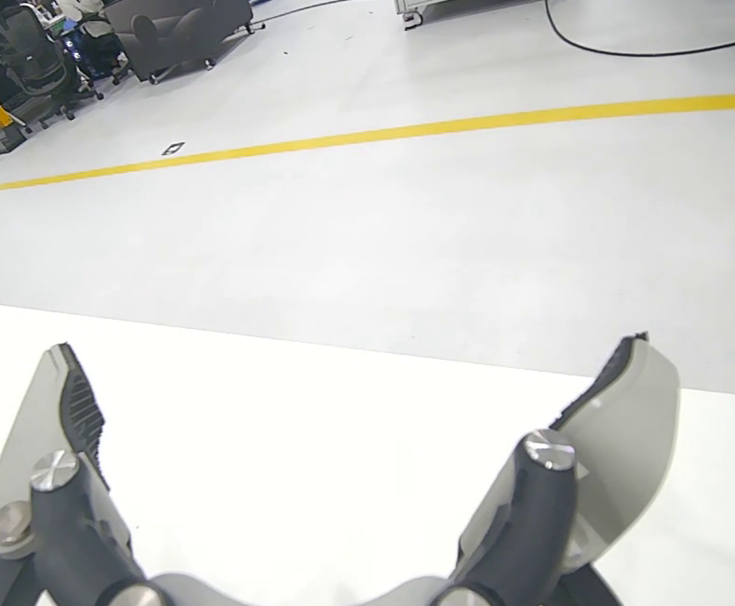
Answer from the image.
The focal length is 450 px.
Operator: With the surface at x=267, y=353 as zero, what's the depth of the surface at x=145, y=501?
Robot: -6.5 centimeters
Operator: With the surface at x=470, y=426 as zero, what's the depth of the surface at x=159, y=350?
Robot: 11.9 centimeters
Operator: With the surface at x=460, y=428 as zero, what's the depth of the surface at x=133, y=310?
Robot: 122.1 centimeters
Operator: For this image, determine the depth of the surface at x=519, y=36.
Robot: 218.2 centimeters
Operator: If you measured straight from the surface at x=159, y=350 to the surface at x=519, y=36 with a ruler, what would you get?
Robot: 240.9 centimeters
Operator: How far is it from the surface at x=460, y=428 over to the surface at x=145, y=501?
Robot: 23.4 centimeters
